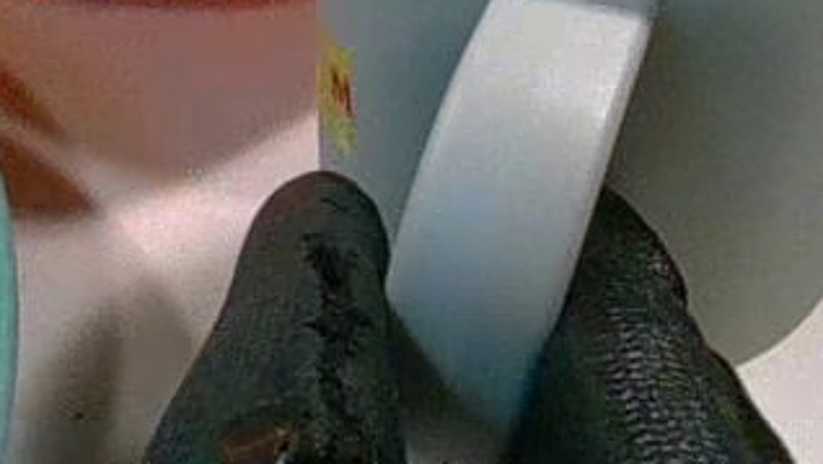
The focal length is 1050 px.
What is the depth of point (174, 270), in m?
0.17
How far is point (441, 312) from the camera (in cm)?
6.9
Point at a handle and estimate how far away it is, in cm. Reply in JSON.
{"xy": [516, 156], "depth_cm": 6.7}
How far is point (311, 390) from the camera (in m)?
0.06
